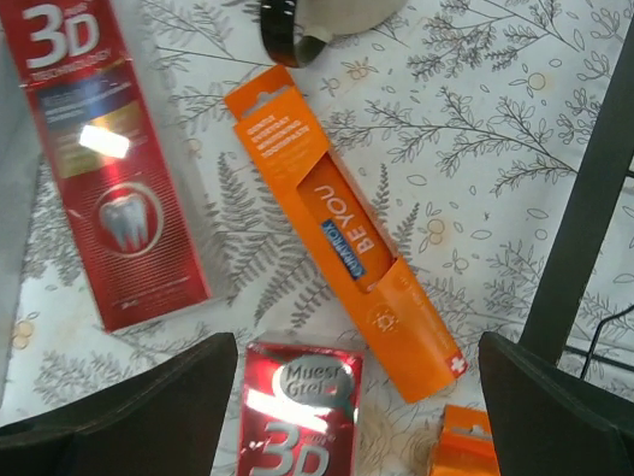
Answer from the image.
### How much do the fingers need to go left or right to get in line with the red carton at (x=80, y=45)? Answer in cm.
Left: 13.2 centimeters.

### Under 6 centimeters from my fingertips to the orange carton at (x=278, y=129)? Yes or no?
No.

### Can you tell how far the red carton at (x=80, y=45) is from the camera? Answer in cm.
Approx. 22.1 centimeters.

